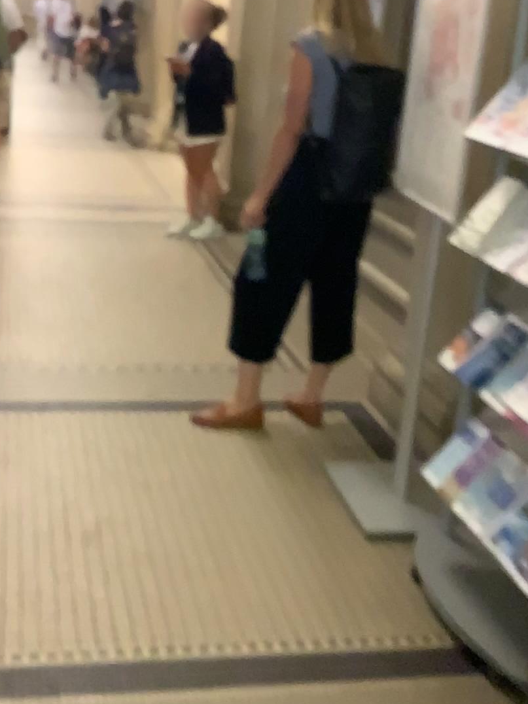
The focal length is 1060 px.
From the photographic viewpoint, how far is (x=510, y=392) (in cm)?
235

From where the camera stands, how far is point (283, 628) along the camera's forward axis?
267 cm

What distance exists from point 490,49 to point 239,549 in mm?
1546

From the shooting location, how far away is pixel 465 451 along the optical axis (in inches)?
111

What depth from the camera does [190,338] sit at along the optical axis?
4.85 meters

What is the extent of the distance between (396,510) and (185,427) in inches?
36.8

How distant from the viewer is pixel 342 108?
11.7 ft

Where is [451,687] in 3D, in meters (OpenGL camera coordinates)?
(0.43, -0.77, -2.51)

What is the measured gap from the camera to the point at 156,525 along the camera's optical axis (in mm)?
3118

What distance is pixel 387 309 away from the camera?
470 centimetres

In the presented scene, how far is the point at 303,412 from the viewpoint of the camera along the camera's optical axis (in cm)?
400

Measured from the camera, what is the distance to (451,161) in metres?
2.90

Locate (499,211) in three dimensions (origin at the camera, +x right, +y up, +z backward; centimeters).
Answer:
(58, 35, -264)

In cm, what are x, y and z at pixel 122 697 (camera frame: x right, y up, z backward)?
(-31, -75, -234)
